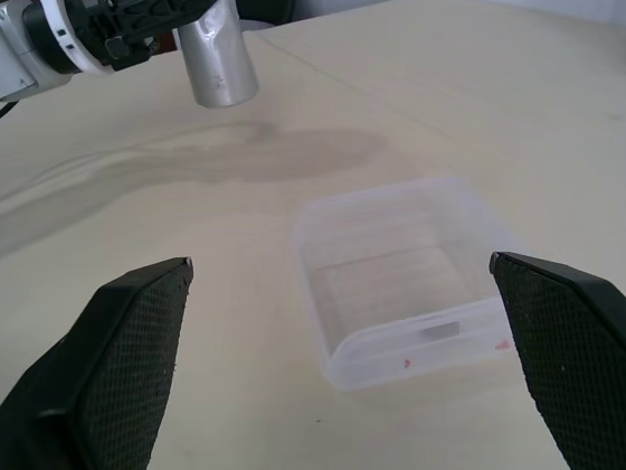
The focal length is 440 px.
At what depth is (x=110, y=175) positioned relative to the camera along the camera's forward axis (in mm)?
391

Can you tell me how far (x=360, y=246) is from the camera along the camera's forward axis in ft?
0.92

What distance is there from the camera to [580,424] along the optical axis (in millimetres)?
71

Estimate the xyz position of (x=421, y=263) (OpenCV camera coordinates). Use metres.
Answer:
(0.066, 0.017, 0.268)

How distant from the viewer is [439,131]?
0.39 metres

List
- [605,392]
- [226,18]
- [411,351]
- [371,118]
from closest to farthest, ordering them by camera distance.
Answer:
1. [605,392]
2. [411,351]
3. [226,18]
4. [371,118]

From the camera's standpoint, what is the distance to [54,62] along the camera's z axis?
0.912ft

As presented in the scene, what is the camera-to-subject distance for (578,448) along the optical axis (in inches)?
2.83

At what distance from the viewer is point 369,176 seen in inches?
13.67

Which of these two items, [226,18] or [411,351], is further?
[226,18]

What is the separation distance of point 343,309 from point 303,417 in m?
0.07

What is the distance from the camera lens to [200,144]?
1.358 feet

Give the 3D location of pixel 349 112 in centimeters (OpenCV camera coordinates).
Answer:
(3.6, -12.3, 43.9)

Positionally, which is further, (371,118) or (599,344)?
(371,118)

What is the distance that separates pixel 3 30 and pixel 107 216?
0.459ft

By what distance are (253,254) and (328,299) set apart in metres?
0.07

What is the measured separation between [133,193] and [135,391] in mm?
325

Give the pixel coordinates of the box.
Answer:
[328,214]
